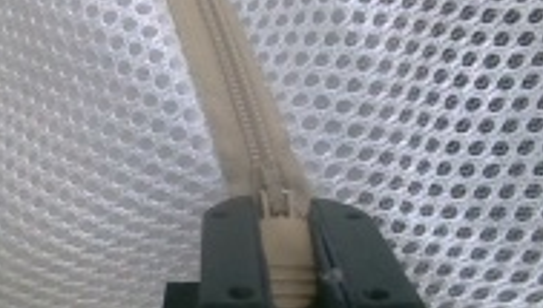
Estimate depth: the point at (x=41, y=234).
4.8 in

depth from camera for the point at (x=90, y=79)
4.6 in

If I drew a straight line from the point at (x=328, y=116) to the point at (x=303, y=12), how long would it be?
1.0 in

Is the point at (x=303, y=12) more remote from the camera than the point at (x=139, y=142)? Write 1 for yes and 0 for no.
1

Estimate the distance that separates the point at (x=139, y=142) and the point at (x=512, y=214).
2.6 in

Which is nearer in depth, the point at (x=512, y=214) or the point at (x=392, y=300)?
the point at (x=392, y=300)

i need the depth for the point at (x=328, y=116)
4.8 in

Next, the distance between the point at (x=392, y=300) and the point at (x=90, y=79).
2.9 in

